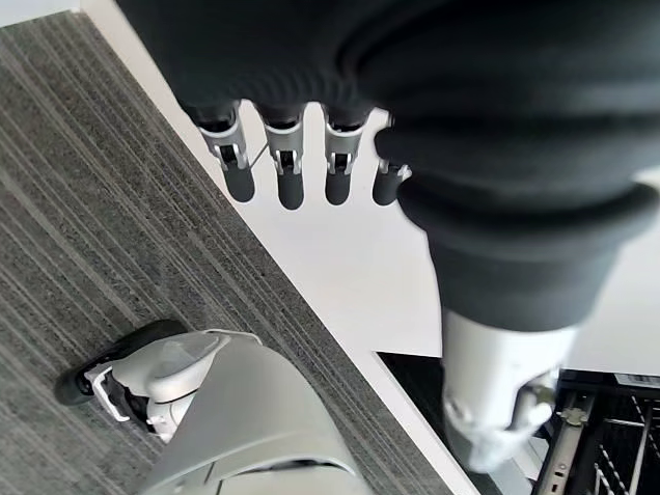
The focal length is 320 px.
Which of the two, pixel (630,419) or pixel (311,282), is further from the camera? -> Pixel (311,282)
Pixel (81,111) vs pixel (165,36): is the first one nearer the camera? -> Nope
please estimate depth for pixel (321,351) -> 693mm
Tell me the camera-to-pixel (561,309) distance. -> 49mm
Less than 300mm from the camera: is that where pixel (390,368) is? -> Nope
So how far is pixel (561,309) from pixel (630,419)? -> 415mm
